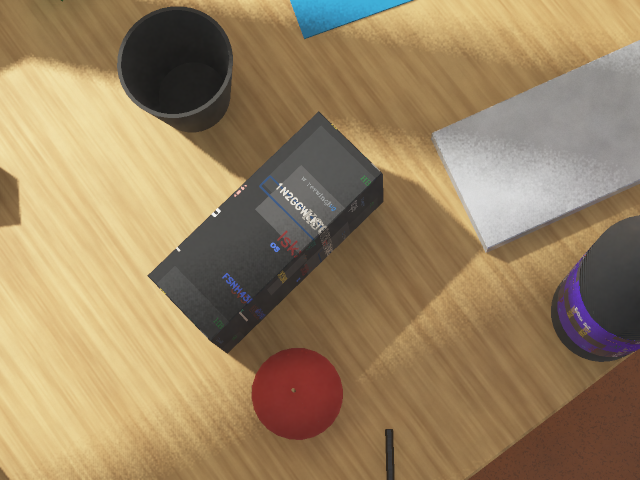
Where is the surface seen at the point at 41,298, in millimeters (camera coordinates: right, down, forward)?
(-221, 46, 994)

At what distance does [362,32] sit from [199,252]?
248 mm

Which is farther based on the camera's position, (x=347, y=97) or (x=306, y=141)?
(x=347, y=97)

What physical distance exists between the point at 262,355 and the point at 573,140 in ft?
0.96

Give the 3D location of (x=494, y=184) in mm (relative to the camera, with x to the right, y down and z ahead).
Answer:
(135, -43, 969)

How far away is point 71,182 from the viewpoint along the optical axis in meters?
1.01

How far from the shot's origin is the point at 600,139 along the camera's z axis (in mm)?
971

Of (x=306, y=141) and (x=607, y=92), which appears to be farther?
(x=607, y=92)

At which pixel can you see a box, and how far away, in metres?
[271,233], 0.896 metres

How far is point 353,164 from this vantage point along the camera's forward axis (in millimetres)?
902

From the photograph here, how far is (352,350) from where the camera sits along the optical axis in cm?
97.2

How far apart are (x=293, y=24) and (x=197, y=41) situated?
0.09 meters

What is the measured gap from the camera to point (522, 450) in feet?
5.34

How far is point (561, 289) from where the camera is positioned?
91.6cm

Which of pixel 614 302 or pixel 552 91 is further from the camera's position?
pixel 552 91

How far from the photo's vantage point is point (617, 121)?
0.97 meters

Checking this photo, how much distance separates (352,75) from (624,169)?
0.23 metres

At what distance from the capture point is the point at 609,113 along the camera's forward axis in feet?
3.20
